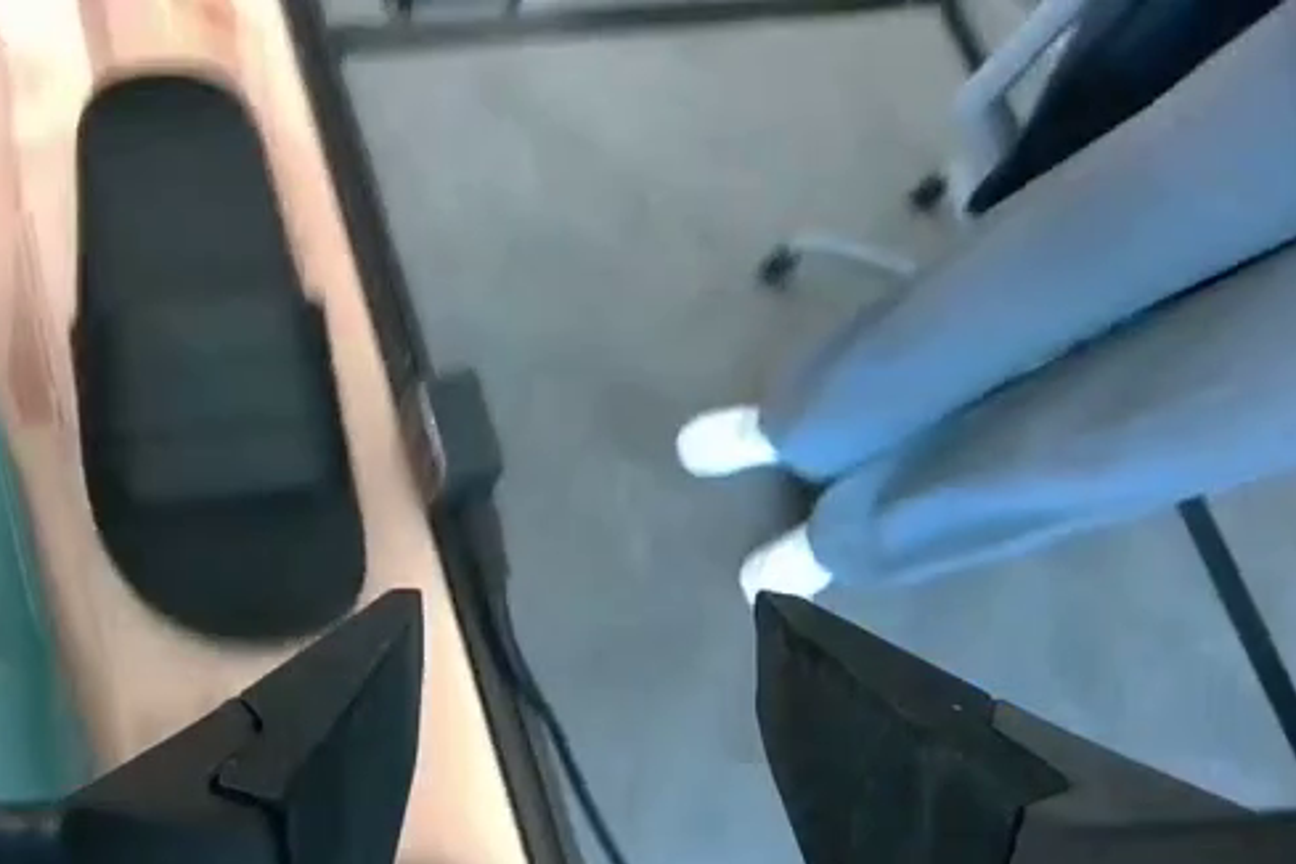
[request] For the black slide at pixel (213, 441) to come early in a sideways sweep across the picture, which side should the sweep start on, left or right?
[reply] Left
[request] Were the black slide at pixel (213, 441) exchanged with an item placed at the very middle of the picture, in which direction, left or right, would the item be carried?
[reply] Left
